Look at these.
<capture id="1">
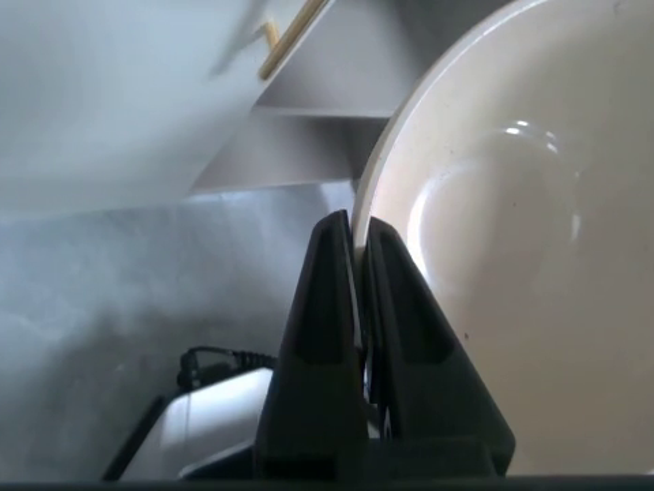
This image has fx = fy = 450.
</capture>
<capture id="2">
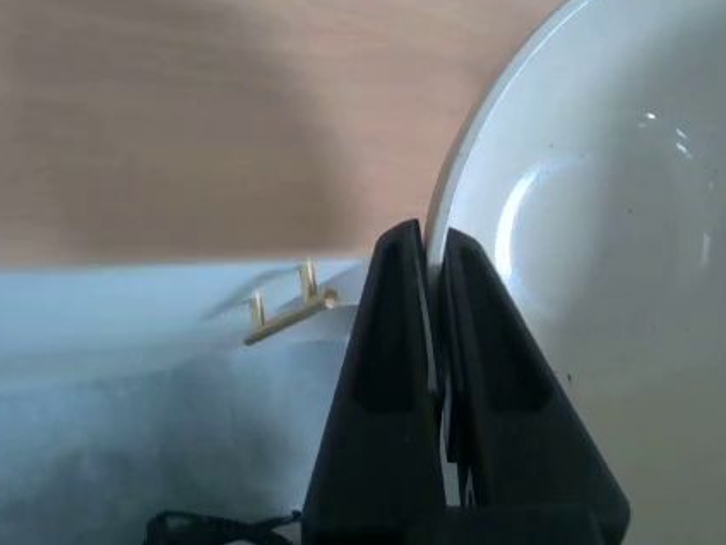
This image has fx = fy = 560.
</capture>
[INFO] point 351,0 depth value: 276 mm
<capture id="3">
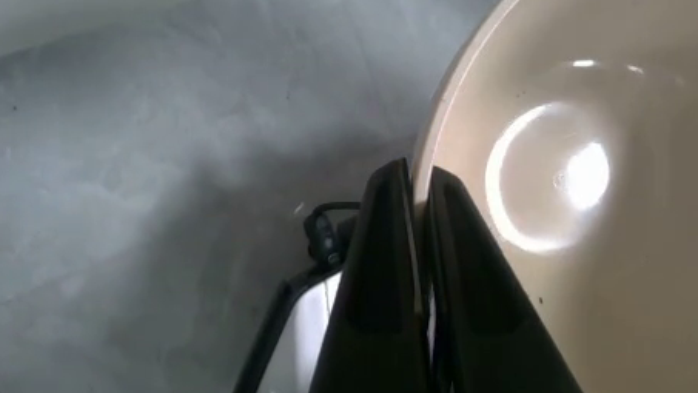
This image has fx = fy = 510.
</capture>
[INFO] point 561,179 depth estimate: 163 mm
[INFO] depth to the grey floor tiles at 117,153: 592 mm
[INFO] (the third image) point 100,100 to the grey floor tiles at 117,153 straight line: 62 mm
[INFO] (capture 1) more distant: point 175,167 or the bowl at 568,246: Point 175,167
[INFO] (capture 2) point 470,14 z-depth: 332 mm
